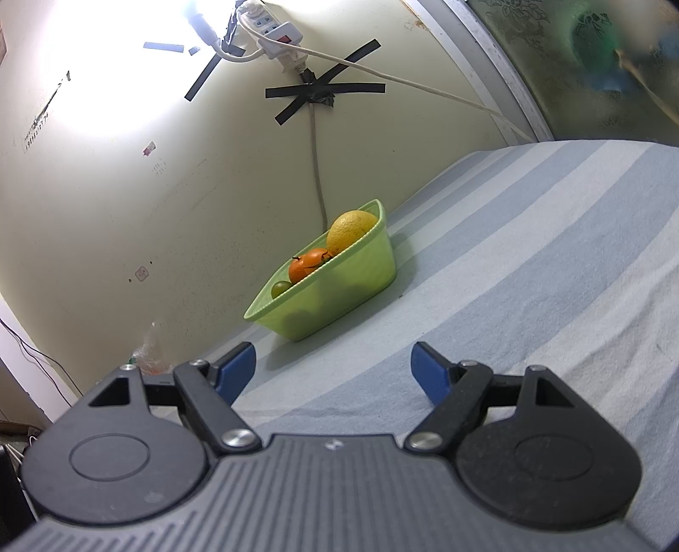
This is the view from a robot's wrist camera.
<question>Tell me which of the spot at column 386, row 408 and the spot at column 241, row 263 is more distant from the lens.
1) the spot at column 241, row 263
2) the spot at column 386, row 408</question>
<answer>1</answer>
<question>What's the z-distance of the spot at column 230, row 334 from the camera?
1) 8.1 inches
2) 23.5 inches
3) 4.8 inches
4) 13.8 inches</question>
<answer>2</answer>
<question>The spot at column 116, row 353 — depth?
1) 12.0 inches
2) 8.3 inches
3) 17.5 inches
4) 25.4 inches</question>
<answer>4</answer>
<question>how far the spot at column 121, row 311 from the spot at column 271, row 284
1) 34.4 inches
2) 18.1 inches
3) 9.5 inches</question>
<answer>2</answer>
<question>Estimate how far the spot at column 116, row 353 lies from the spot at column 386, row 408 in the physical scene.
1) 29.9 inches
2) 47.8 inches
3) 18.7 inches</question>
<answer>1</answer>
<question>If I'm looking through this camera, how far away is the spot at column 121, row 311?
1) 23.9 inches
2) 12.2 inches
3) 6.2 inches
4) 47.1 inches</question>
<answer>1</answer>
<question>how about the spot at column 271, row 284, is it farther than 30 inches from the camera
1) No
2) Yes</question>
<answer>1</answer>
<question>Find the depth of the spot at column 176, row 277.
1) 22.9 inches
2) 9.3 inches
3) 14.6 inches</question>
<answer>1</answer>
